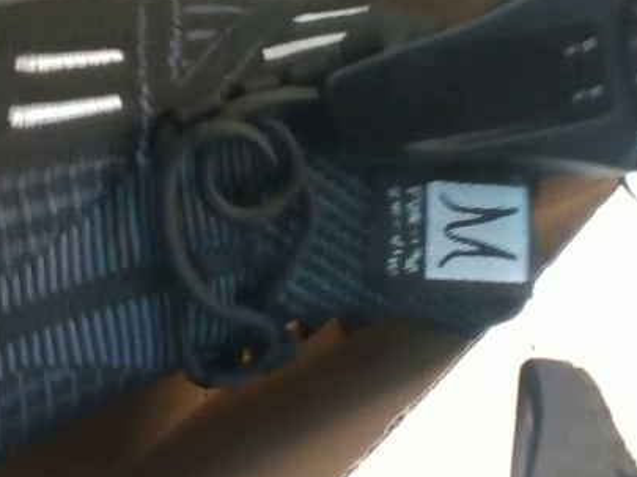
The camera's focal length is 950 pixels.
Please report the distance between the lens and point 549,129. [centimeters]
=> 21.4 cm
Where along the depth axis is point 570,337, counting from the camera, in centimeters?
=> 48.6 cm
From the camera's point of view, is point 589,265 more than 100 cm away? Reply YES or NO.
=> NO
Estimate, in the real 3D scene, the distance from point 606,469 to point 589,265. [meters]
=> 0.449 m
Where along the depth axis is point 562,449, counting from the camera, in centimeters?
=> 8.6 cm
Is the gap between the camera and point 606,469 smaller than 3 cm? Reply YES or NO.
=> NO
